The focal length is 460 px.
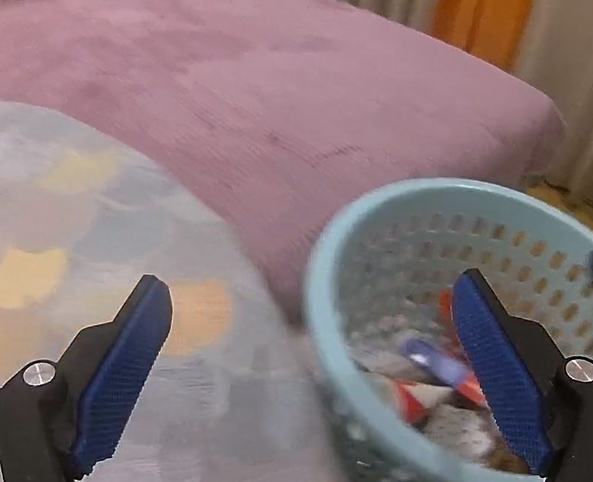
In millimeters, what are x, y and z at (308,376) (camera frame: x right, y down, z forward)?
(5, 65, 215)

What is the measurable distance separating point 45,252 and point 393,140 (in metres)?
0.635

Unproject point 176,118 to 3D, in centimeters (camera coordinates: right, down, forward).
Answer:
(-19.7, -19.5, 71.5)

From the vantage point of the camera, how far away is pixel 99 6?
3.696 feet

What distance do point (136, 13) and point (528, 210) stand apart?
3.760 feet

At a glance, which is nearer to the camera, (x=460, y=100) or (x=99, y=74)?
(x=99, y=74)

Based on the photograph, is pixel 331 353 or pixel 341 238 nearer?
pixel 331 353

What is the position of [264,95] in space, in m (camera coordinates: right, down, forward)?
(-0.059, -0.265, 0.812)

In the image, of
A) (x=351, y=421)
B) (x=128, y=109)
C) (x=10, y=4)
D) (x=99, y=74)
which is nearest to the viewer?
(x=351, y=421)

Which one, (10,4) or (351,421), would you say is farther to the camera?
(10,4)

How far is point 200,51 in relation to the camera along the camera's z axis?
3.081ft

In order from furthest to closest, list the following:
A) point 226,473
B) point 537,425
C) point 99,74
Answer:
point 99,74
point 226,473
point 537,425

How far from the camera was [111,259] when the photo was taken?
0.787 ft

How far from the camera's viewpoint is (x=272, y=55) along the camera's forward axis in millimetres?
969

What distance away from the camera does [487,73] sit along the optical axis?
1097mm

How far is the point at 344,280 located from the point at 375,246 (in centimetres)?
4.3

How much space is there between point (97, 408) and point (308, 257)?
47.9 centimetres

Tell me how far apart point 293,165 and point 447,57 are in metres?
0.735

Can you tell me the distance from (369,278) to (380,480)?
193 mm

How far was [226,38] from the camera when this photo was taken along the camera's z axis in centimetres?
102.1

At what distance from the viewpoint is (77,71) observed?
80.4cm

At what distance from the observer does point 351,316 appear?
0.394 metres

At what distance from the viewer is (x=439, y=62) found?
109.2 cm
